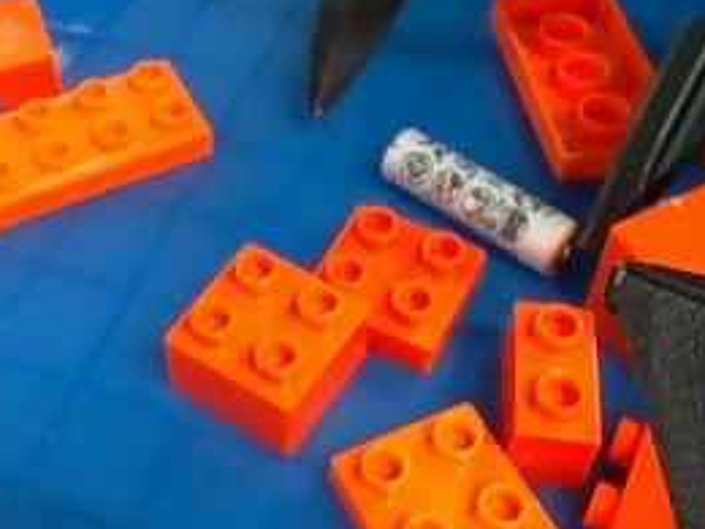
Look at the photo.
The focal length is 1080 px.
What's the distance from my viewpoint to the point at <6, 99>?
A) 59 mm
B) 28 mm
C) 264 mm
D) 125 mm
C)
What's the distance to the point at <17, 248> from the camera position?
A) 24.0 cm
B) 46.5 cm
A)
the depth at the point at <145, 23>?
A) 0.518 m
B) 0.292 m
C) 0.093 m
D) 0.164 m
B)
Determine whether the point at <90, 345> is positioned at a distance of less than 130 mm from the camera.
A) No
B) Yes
A)
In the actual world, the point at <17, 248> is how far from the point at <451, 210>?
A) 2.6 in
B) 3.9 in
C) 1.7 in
B)
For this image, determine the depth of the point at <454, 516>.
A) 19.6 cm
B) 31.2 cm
A)
